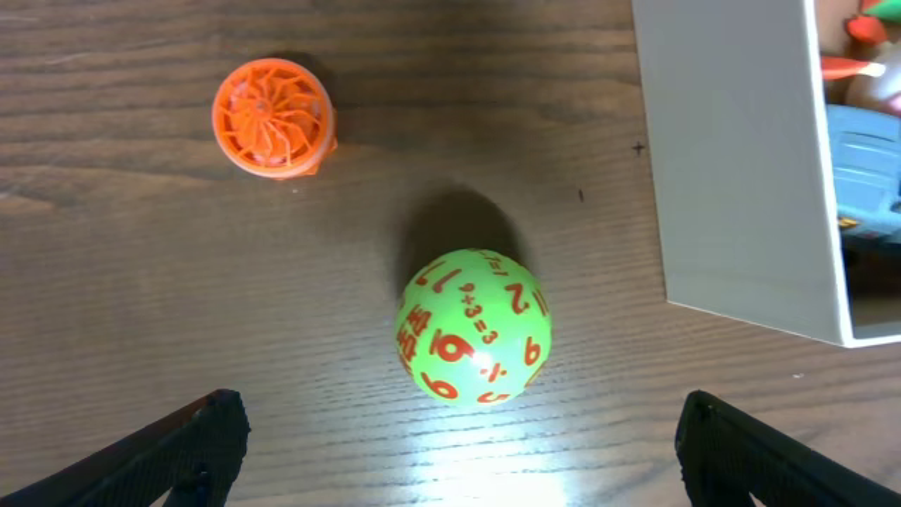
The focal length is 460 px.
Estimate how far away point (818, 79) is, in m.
0.13
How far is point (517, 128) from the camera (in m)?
0.23
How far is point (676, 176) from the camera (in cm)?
21.3
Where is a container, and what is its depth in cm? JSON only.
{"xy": [732, 168], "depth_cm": 17.1}
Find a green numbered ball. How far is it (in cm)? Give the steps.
Pixel: (473, 328)
Opposite edges: (474, 249), (474, 404)
Span in the image = 404 - 249 = 155 px
True span: about 6.0 cm
Distance from the camera = focal length * true span / span in the image = 460 * 6.0 / 155 = 17.8 cm
